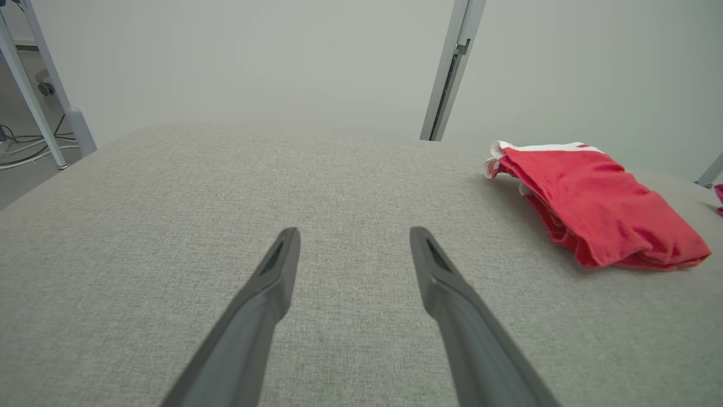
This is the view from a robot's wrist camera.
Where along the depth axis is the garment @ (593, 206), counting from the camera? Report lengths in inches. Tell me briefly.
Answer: Seen from the camera, the garment @ (593, 206) lies at a depth of 8.9 inches.
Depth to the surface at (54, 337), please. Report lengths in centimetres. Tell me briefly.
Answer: The surface at (54, 337) appears at a camera distance of 14.7 centimetres.
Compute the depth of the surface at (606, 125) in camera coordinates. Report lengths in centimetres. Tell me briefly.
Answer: The surface at (606, 125) appears at a camera distance of 78.5 centimetres.
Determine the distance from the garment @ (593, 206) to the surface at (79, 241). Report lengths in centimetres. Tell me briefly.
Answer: The vector from the garment @ (593, 206) to the surface at (79, 241) has a length of 40.8 centimetres.
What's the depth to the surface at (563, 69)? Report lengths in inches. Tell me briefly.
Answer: The surface at (563, 69) lies at roughly 27.5 inches from the camera.
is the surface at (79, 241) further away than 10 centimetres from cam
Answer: yes
